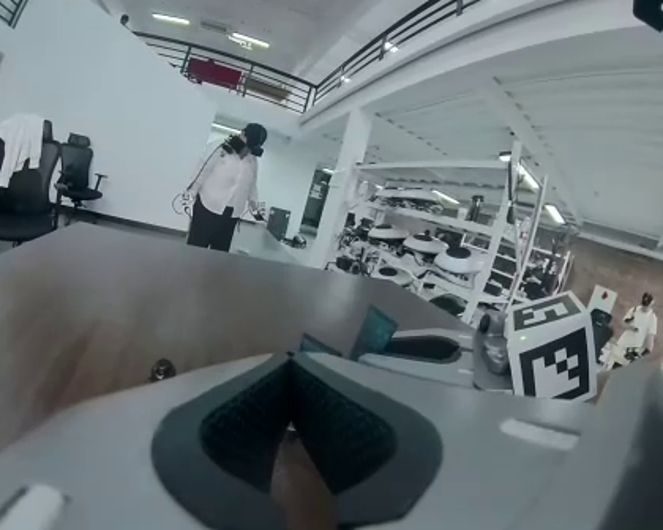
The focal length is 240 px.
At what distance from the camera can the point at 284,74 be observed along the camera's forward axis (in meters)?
4.151

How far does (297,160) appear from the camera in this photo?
5.688 m

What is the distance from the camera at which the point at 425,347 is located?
239mm

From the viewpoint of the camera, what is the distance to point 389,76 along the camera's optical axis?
84.95 inches

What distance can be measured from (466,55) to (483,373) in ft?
7.387

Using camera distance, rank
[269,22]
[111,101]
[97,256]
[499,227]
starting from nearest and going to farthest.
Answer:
[97,256] < [499,227] < [111,101] < [269,22]

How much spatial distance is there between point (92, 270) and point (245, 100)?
517.0cm

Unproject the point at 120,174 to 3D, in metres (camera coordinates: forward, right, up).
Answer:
(2.334, -2.849, 1.197)

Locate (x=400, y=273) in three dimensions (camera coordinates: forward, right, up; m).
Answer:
(2.290, 0.654, -0.088)

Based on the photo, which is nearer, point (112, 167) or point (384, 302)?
point (384, 302)

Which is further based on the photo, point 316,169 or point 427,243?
point 316,169

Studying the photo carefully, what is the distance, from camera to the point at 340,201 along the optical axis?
2926 mm

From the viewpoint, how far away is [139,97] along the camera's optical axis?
208.0cm

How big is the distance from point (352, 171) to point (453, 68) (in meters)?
1.611

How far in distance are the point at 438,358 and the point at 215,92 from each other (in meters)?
5.425

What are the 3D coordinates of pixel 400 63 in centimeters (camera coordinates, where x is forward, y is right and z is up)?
(194.4, 78.6, 200.6)

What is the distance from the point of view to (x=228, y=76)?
12.263ft

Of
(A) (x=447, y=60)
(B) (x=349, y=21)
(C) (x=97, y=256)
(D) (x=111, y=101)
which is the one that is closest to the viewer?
(C) (x=97, y=256)

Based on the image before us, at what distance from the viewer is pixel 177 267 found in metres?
0.463

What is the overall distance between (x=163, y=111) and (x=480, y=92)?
379.0 cm

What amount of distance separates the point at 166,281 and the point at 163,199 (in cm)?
331.5

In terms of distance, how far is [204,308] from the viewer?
362 millimetres

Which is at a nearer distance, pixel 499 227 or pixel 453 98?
pixel 499 227
